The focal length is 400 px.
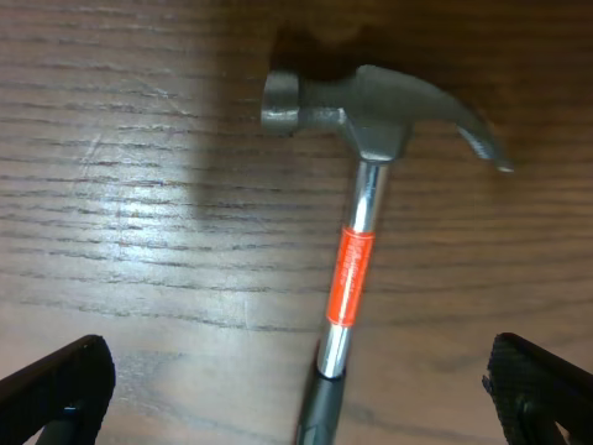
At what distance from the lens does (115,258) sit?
132 millimetres

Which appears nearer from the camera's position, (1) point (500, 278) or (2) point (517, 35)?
(2) point (517, 35)

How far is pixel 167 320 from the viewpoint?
0.144 m

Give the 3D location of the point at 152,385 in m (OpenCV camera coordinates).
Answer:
(-0.057, 0.065, 0.159)

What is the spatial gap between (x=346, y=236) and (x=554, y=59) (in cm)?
7.2

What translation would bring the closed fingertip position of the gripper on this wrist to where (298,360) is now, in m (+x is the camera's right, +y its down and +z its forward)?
(0.002, 0.018, 0.058)

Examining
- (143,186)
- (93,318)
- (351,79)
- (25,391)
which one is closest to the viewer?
(25,391)

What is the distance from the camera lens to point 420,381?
0.159 m

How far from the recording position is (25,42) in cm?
10.2

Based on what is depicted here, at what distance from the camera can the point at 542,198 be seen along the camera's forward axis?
124 millimetres

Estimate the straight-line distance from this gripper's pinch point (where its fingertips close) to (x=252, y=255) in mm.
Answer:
46

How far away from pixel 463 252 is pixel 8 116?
143 mm

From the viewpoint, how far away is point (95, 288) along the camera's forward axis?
13.7 cm

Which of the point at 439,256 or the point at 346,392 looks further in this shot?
the point at 346,392

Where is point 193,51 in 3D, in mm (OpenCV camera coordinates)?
(-27, -45, 104)

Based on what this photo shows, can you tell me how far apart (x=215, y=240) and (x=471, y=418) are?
5.21 inches

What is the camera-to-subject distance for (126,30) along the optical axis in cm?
10.1

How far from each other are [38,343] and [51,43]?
0.352ft

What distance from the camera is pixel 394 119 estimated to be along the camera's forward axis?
9.7 cm

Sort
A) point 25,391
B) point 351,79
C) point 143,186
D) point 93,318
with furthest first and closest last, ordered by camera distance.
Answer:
point 93,318, point 143,186, point 351,79, point 25,391

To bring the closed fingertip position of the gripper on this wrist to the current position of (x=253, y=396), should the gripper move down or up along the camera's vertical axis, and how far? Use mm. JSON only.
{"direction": "down", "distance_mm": 36}

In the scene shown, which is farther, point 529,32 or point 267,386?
point 267,386

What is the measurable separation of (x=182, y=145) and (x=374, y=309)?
0.279 ft

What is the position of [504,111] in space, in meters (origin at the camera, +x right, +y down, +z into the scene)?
(0.058, -0.031, 0.111)

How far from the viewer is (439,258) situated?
0.133 meters

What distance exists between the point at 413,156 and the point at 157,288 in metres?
0.094

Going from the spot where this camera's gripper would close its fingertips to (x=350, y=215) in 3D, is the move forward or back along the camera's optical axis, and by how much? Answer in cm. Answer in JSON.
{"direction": "forward", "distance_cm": 2.2}
